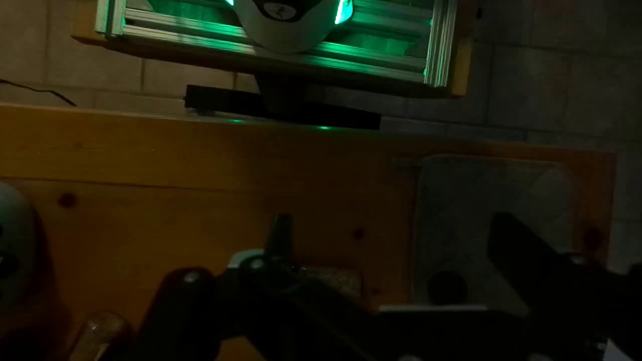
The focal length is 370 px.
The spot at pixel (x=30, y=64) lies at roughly 120.2 centimetres from the camera.
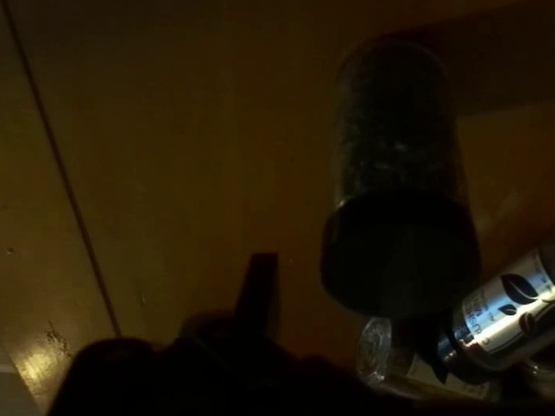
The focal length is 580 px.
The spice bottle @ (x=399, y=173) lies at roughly 16.2 centimetres from the camera.
